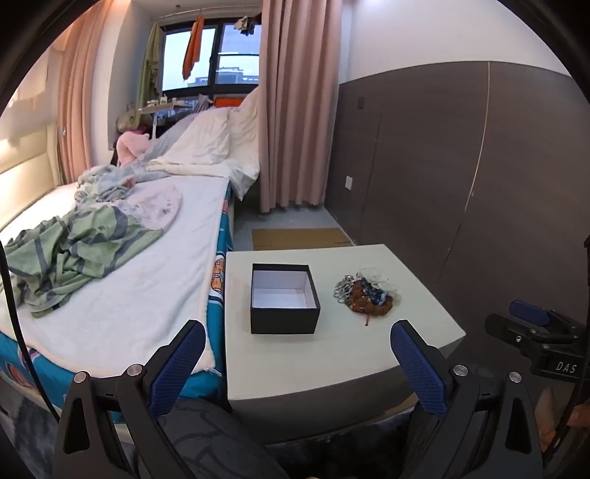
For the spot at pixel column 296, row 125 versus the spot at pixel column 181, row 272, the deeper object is the spot at pixel column 296, row 125.
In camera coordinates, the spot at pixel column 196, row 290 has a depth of 16 inches.
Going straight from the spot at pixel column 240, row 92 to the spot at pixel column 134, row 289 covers 107 inches.
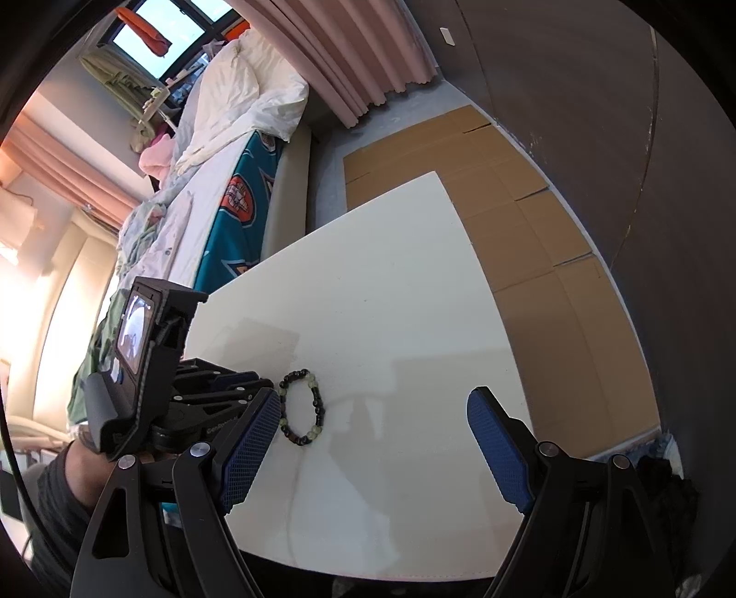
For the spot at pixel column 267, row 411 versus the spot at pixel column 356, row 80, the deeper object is the spot at pixel column 356, row 80.
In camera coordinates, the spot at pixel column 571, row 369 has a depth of 20 inches.
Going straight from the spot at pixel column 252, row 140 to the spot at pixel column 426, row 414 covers 40 inches.
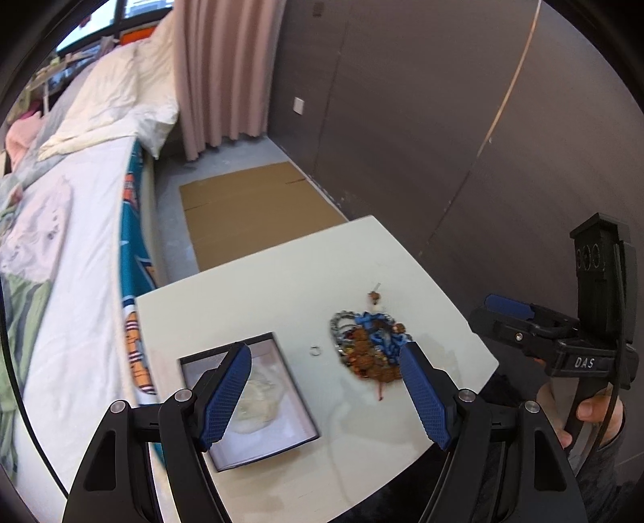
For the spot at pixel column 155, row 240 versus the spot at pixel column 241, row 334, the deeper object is the spot at pixel column 155, row 240.
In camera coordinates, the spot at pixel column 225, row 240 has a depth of 38 inches.
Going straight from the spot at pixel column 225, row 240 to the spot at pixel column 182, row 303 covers 28 inches.
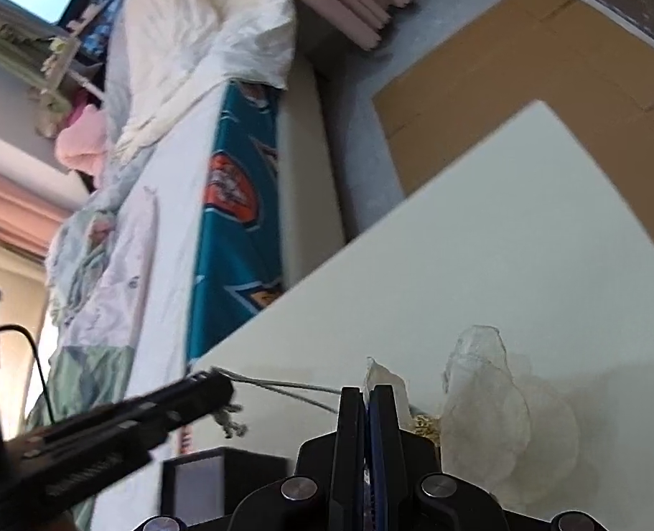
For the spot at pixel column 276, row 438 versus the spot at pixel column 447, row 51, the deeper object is the spot at pixel column 447, row 51.
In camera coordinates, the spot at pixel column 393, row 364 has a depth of 11 inches.
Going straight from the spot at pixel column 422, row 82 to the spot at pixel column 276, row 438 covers 44 inches.
